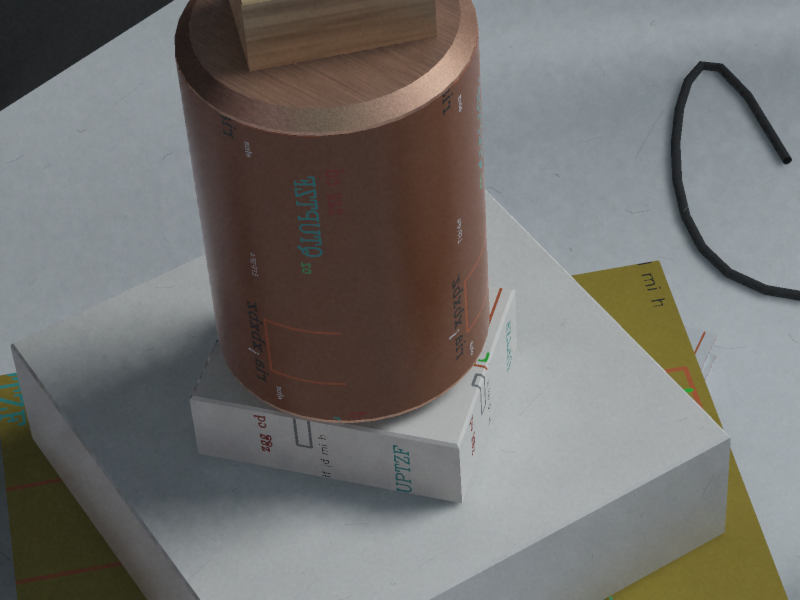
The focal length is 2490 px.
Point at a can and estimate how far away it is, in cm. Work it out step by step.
Location: (341, 214)
Opposite edges: (199, 214), (484, 203)
Size in the image = sqrt((484 - 199)**2 + (214 - 203)**2) = 285 px
Physical size ~ 7.2 cm
Depth = focal length * physical size / size in the image = 2490 * 7.2 / 285 = 62.9 cm
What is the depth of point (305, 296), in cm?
61.9
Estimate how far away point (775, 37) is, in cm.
89.4
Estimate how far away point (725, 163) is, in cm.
84.9
